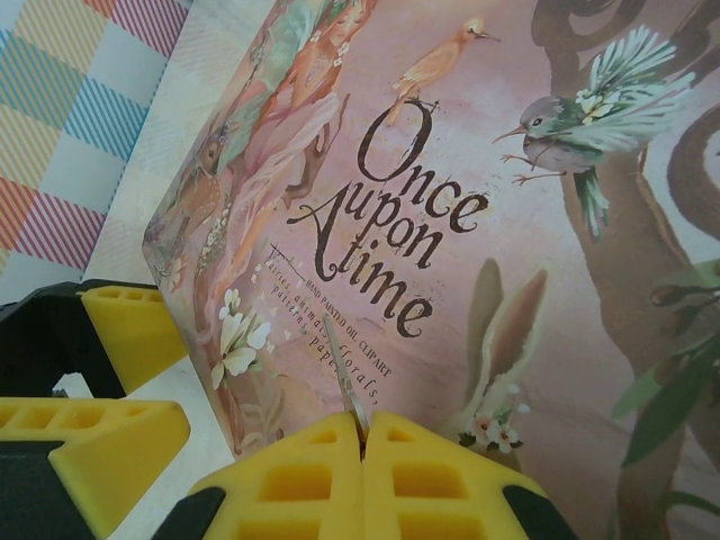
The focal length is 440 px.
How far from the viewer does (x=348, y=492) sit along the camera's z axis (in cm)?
6.3

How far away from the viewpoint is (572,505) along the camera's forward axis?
0.245 ft

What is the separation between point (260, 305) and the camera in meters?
0.151

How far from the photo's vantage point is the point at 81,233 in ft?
2.089

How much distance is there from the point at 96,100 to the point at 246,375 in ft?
2.125

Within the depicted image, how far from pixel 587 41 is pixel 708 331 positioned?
0.221ft

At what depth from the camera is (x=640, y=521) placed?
6.9 centimetres

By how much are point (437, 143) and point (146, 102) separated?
0.689 meters

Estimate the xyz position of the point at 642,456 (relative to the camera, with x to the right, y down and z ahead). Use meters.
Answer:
(0.047, 0.030, 0.071)

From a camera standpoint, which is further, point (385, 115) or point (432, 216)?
point (385, 115)

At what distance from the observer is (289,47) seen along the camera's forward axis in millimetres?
191

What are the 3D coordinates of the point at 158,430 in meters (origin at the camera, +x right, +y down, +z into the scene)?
(-0.062, 0.050, 0.139)

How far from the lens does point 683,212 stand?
0.244 ft

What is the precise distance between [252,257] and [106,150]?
60.6 cm

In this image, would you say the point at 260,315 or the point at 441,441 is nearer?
the point at 441,441

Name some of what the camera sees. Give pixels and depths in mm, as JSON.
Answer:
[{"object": "key", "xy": [350, 394], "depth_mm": 108}]

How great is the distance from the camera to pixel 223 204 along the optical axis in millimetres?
190

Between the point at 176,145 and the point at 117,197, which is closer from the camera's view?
the point at 176,145
